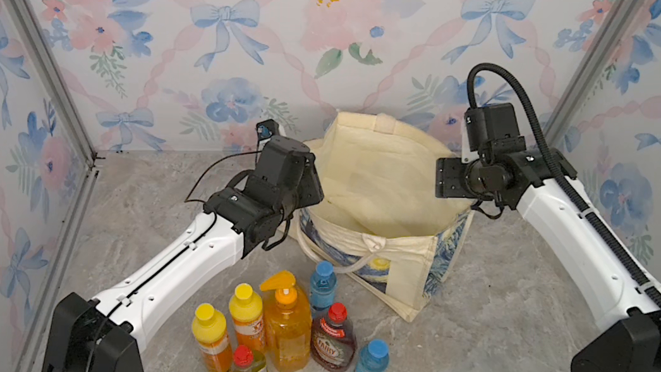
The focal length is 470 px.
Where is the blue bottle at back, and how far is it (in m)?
(323, 286), 0.859 m
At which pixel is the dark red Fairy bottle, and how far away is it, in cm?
(333, 344), 80.3 cm
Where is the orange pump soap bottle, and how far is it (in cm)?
(288, 317), 79.1 cm
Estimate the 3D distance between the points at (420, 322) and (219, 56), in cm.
71.4
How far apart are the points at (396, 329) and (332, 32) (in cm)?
63.4
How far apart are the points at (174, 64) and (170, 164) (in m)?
0.261
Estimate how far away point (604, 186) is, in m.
1.034
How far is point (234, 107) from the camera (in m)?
1.165
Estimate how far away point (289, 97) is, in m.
1.137
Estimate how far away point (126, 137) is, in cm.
123.5
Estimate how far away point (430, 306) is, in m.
0.971
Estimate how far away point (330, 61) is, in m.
1.067
